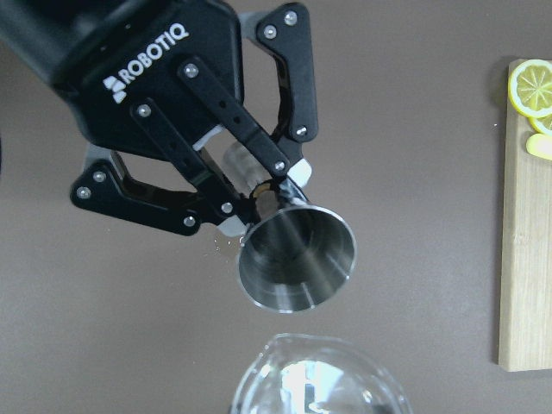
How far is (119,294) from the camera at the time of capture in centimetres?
38.1

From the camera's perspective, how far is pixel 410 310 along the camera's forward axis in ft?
1.387

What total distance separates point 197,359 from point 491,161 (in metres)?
0.367

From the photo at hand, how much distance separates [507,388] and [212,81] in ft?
1.551

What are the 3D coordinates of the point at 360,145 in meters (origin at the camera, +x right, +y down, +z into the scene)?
(0.085, -0.061, 0.405)

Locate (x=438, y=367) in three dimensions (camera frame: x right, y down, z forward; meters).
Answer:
(0.175, 0.176, 0.431)

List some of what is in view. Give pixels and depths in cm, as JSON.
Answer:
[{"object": "jigger", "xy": [297, 254], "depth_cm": 18.1}]

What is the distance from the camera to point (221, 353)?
1.305ft

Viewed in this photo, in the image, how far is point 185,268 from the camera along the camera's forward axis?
0.389m

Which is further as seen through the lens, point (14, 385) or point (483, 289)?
point (483, 289)

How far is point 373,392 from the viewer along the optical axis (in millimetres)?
420

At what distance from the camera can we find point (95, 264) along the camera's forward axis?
0.377m

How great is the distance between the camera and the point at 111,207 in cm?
18.2

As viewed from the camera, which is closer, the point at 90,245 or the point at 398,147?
the point at 90,245

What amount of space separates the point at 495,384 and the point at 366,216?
0.243 meters

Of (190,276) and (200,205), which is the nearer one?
(200,205)

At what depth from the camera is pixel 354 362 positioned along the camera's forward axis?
16.43 inches

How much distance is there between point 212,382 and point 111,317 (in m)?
0.118
